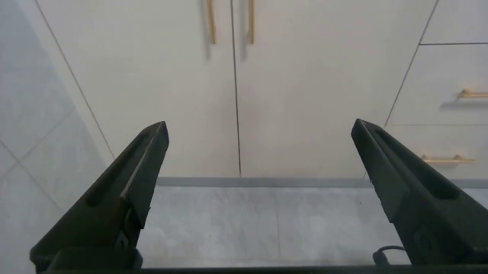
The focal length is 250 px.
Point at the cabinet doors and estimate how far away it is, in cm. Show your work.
Location: (305, 76)
Edges: (238, 89), (397, 89)
Size in the image = 397 − 238 = 159 px
Real size ≈ 39.1 cm
Distance from the camera = focal length × real size / size in the image = 250 × 39.1 / 159 = 61.5 cm
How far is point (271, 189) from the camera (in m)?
0.911
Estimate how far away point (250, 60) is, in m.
0.564
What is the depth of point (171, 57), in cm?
56.5
